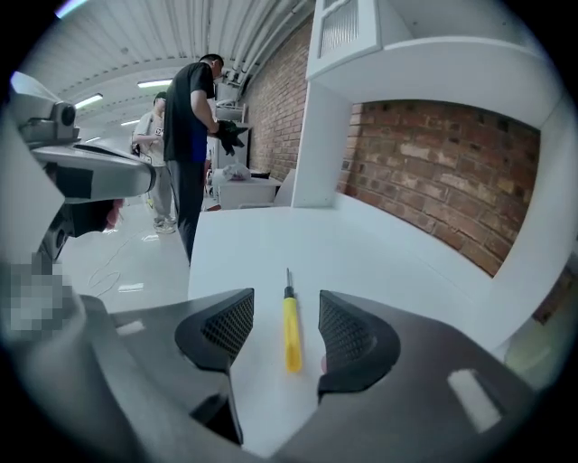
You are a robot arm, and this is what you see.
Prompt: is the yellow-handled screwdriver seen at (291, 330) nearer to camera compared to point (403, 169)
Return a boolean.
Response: True

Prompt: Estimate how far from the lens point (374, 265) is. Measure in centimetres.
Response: Approx. 30.4 centimetres

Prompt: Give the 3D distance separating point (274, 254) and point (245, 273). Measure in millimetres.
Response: Approx. 82 millimetres

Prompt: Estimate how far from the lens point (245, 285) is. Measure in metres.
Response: Approx. 0.220 metres

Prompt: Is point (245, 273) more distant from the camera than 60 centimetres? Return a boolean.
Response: False

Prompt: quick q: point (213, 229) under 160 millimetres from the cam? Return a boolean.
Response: False

